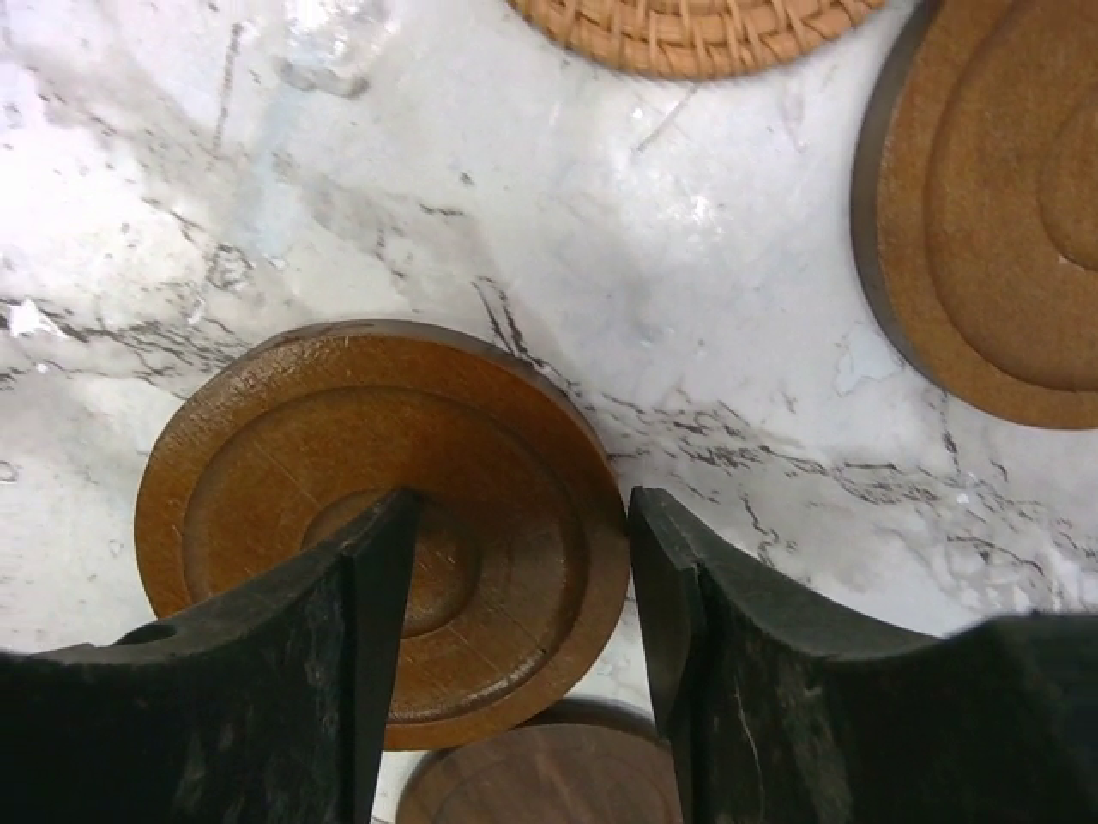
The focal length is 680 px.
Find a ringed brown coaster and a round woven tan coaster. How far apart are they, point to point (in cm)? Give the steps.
Ringed brown coaster: at (333, 416), depth ≈ 13.8 cm
Round woven tan coaster: at (661, 38), depth ≈ 12.0 cm
Gap across the image ≈ 9.3 cm
Depth gap = 13.8 − 12.0 = 1.8 cm
Straight-line distance = √(gap across the image² + depth gap²) = √(9.3² + 1.8²) = 9.5 cm
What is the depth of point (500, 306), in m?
0.141
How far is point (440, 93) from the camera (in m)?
0.125
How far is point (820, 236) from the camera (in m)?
0.139
